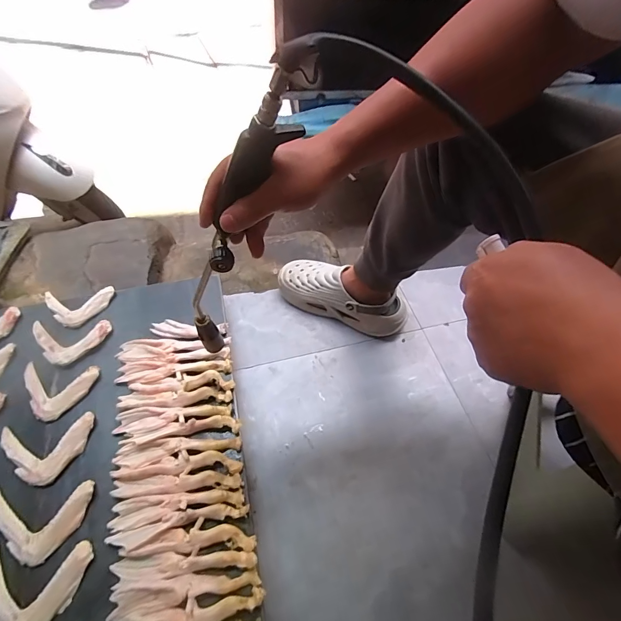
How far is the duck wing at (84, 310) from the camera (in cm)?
69.3
